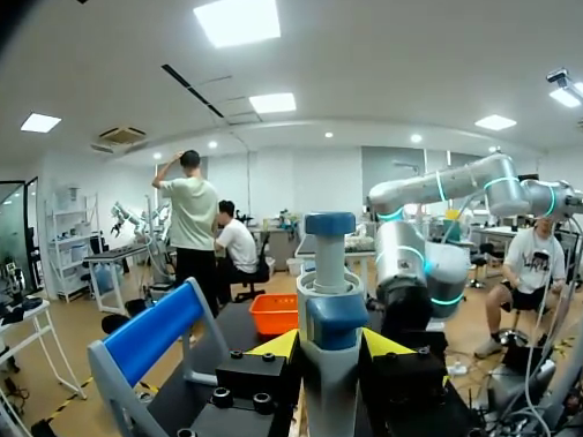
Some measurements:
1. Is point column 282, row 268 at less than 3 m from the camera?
No.
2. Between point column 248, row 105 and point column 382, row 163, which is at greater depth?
Point column 382, row 163.
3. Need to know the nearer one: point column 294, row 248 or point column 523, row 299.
Point column 523, row 299.
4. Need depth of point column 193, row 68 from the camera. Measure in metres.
2.04 m.
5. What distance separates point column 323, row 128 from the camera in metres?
4.24 m.
